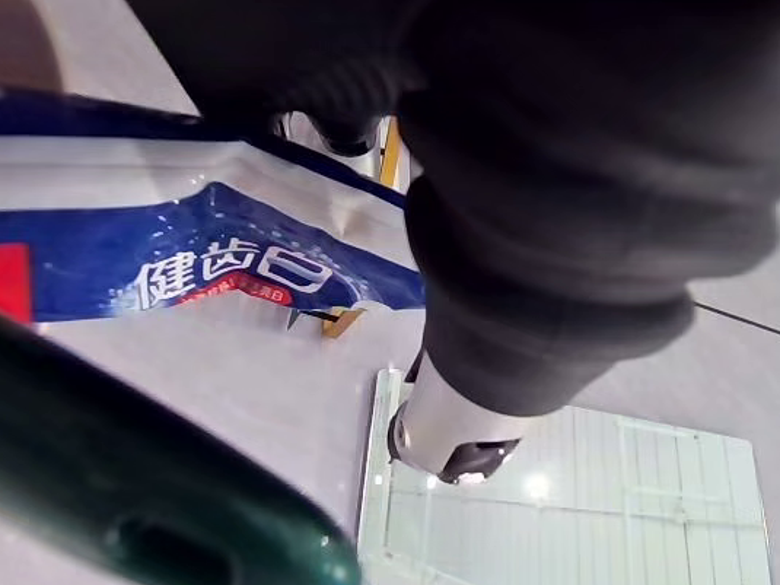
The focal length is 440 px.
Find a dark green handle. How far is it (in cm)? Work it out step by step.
Location: (111, 525)
Edge pixels: (78, 558), (165, 408)
Size in the image = √((165 − 78)² + (558 − 408)²) = 173 px
Real size ≈ 2.4 cm
Distance = focal length × real size ÷ size in the image = 440 × 2.4 ÷ 173 = 6.1 cm
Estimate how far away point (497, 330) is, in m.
0.086
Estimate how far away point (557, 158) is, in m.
0.058
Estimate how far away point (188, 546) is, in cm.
6.4
